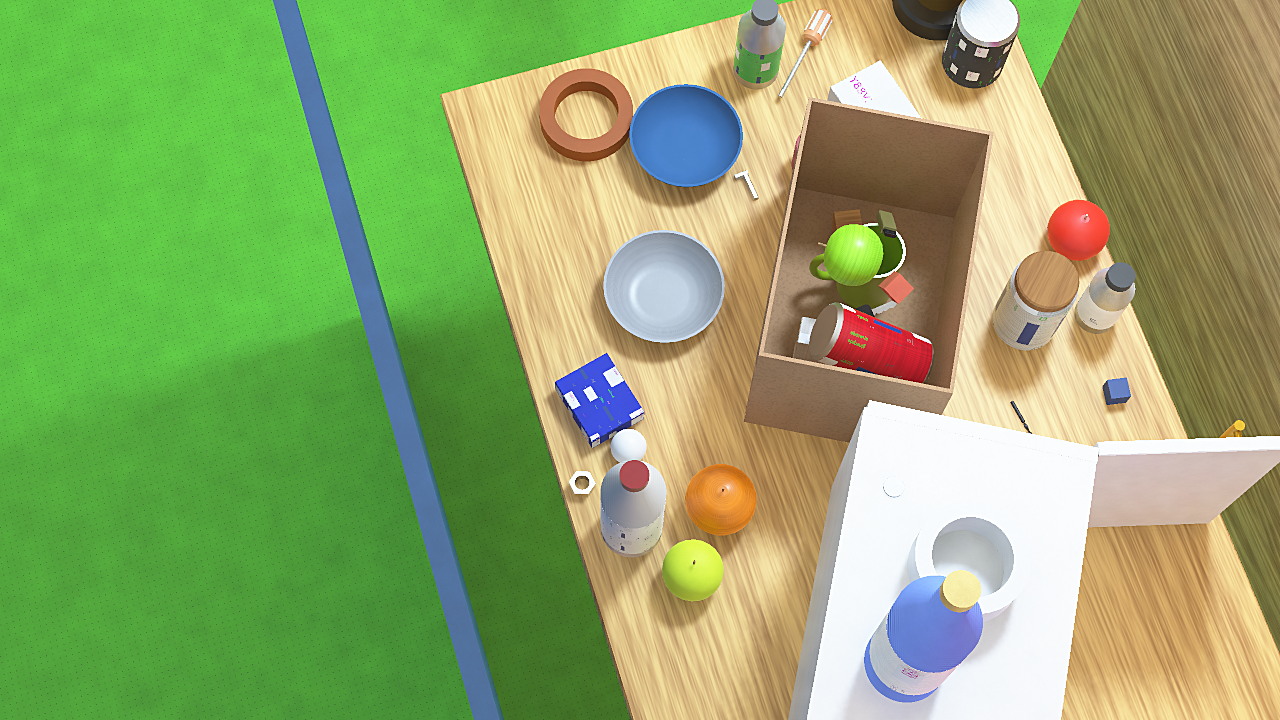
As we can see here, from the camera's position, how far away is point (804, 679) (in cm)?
190.3

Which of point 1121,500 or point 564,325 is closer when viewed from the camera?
point 1121,500

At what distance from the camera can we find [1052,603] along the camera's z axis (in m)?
1.79

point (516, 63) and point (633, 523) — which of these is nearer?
point (633, 523)

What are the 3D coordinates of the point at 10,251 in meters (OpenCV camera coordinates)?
(-0.951, -0.164, 2.883)

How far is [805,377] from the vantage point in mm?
1973

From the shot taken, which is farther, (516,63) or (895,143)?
(516,63)

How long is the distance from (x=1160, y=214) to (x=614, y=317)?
836 millimetres

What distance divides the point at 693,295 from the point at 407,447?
2.107 feet

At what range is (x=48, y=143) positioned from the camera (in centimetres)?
294.5

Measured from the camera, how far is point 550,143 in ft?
7.39

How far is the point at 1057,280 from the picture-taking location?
2.07 meters

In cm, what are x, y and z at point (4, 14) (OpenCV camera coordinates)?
(-100.5, -54.6, 301.9)

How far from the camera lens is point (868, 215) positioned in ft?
7.32

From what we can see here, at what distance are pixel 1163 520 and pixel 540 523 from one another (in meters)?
0.98

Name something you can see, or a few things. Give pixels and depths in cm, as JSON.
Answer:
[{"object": "cube", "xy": [896, 287], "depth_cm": 207.0}, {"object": "plug", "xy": [886, 224], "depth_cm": 209.9}]

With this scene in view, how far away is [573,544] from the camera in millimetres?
2745

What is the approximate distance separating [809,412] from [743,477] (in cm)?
10.1
